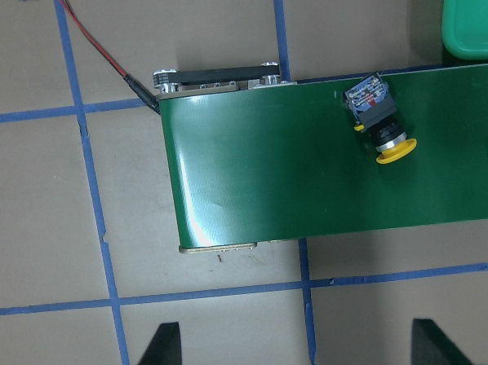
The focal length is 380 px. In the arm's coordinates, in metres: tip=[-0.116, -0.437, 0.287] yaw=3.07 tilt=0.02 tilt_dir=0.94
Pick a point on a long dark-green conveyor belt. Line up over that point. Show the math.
Long dark-green conveyor belt: pixel (271, 163)
Where the gripper would land: (280, 222)
Gap right in the picture ≈ -0.007 m
Gap up in the picture ≈ 0.059 m
Picture right, in the arm's axes = (cos(yaw), sin(yaw)) = (cos(3.07), sin(3.07)) = (-0.997, 0.072)
Picture up, in the arm's axes = (-sin(yaw), cos(yaw)) = (-0.072, -0.997)
Move = gap right × picture right + gap up × picture up = -0.007 × (-0.997, 0.072) + 0.059 × (-0.072, -0.997) = (0.003, -0.059) m
Target = tip + move = (-0.116, -0.437) + (0.003, -0.059) = (-0.113, -0.496) m
Length of the move = √(0.003² + (-0.059)²) = 0.059 m
Lined up to begin with (within 0.02 m)? 0.059 ≥ 0.02, so no
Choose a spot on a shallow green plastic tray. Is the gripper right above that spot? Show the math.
Shallow green plastic tray: pixel (481, 25)
Where the gripper would land: (280, 222)
Gap right in the picture ≈ 0.222 m
Gap up in the picture ≈ 0.199 m
Picture right, in the arm's axes = (cos(yaw), sin(yaw)) = (cos(3.07), sin(3.07)) = (-0.997, 0.072)
Picture up, in the arm's axes = (-sin(yaw), cos(yaw)) = (-0.072, -0.997)
Move = gap right × picture right + gap up × picture up = 0.222 × (-0.997, 0.072) + 0.199 × (-0.072, -0.997) = (-0.236, -0.182) m
Target = tip + move = (-0.116, -0.437) + (-0.236, -0.182) = (-0.352, -0.619) m
Length of the move = √((-0.236)² + (-0.182)²) = 0.298 m
Lined up (within 0.02 m)? 0.298 ≥ 0.02, so no
